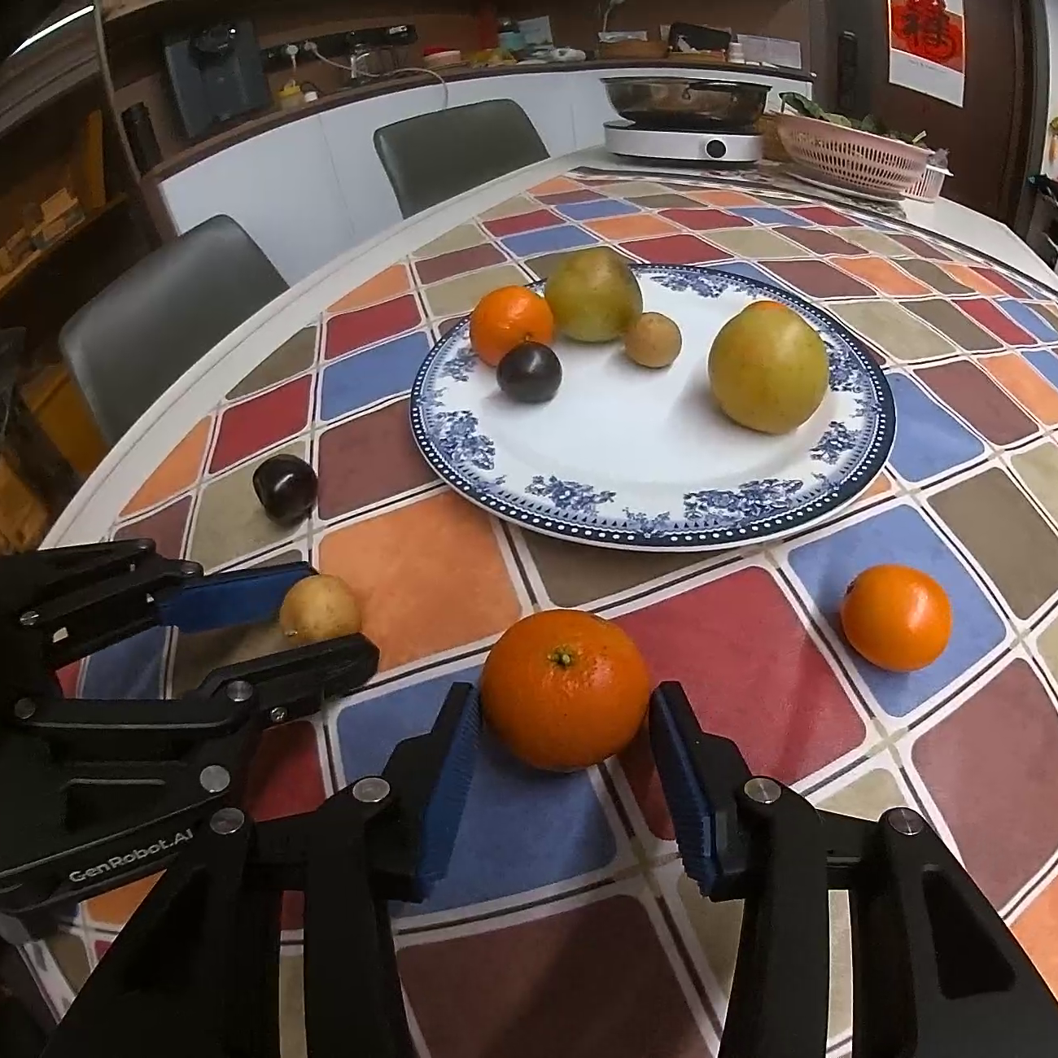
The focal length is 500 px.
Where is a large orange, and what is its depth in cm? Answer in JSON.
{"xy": [566, 688], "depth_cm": 10.4}
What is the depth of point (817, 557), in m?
0.15
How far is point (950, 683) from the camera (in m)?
0.12
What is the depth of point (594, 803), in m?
0.12
